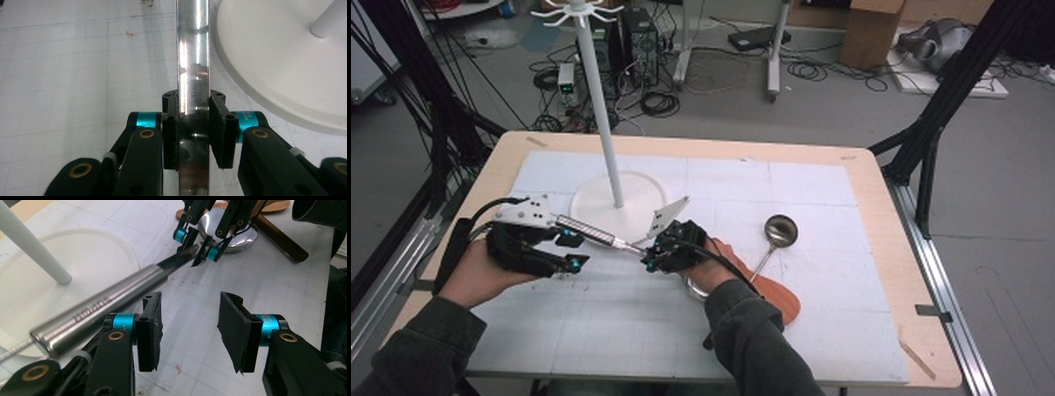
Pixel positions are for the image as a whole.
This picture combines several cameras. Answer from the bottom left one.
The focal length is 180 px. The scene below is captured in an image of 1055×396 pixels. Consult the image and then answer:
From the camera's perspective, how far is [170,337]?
224mm

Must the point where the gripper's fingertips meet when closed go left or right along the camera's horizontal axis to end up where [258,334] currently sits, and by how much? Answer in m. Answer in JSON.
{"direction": "right", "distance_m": 0.025}

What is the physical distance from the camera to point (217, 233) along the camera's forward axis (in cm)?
18.9

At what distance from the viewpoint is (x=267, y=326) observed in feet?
0.249

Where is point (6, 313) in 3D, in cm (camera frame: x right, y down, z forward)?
(-21.4, 2.1, 22.5)

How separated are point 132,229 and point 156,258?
79mm

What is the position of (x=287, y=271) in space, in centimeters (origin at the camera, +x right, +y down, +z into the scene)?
(17.5, -4.0, 27.1)

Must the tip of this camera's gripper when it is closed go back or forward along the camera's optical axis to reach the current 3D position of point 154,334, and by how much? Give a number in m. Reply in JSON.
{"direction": "back", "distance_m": 0.034}

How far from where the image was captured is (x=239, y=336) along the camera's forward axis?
3.09 inches

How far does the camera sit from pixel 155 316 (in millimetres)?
83

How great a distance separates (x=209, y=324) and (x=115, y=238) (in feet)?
0.654

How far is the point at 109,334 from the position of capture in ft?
0.228

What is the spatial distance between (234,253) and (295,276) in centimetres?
9.6

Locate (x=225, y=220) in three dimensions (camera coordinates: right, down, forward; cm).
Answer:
(5.4, -8.1, 18.4)

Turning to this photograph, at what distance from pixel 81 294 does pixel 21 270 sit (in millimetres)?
104

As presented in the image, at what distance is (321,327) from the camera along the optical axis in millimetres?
231

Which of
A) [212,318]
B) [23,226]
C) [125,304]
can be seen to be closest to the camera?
[125,304]

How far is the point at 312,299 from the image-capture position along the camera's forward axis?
25.0 centimetres

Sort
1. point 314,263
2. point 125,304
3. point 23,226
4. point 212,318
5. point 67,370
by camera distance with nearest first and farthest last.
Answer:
point 67,370
point 125,304
point 23,226
point 212,318
point 314,263

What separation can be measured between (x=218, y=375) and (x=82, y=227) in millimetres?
324

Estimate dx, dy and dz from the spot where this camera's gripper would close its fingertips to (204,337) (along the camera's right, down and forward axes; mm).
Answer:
(29, 43, 110)

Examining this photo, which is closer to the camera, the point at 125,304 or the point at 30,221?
the point at 125,304

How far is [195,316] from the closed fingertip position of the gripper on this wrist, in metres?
0.126

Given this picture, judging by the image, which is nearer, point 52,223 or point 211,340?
point 211,340

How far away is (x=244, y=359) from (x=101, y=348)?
5.8 cm

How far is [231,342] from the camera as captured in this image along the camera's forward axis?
87 mm

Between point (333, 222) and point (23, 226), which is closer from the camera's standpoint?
point (23, 226)
